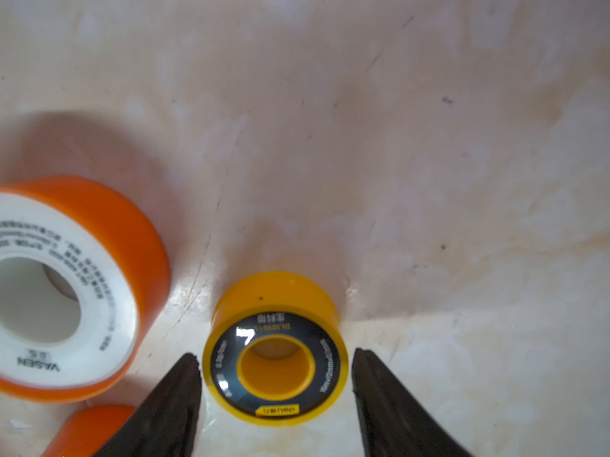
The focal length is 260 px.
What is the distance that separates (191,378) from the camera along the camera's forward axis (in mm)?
84

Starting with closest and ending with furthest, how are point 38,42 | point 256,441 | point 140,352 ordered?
point 38,42 < point 140,352 < point 256,441

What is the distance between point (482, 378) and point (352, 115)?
0.131 m

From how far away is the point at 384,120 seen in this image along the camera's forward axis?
91 millimetres

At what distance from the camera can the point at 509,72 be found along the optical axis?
91 millimetres

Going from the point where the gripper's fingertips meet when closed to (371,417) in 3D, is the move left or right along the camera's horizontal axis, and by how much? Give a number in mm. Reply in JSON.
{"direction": "right", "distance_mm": 31}

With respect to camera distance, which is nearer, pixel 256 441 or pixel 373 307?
pixel 373 307

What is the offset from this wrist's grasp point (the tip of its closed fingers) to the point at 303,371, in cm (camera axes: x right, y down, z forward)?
(0.9, 0.4, 0.5)

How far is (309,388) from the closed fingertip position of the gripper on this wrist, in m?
0.014

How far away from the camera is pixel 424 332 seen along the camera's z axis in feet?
0.398

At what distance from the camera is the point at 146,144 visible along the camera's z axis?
0.083m

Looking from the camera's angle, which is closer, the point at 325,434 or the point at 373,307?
the point at 373,307

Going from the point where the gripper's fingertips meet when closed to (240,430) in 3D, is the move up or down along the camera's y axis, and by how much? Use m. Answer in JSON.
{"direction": "down", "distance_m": 0.048}

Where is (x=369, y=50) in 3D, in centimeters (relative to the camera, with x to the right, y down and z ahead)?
(2.0, -5.4, 8.3)

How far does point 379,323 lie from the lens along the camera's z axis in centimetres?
11.7

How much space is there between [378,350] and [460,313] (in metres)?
0.038

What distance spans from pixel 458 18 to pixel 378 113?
0.112 ft

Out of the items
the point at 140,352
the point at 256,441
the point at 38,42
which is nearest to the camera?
the point at 38,42

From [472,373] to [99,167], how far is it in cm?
18.0

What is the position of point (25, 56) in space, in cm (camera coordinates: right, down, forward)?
(-8.9, -5.1, 7.1)

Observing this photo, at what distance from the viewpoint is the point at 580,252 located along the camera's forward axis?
0.382 ft

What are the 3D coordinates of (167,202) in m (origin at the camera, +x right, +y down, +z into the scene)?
(-0.051, -0.009, 0.090)

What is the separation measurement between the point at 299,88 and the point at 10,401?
18.9 centimetres

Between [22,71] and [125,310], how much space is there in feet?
0.261

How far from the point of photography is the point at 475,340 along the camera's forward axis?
126 mm

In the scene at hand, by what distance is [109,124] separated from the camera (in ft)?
0.262
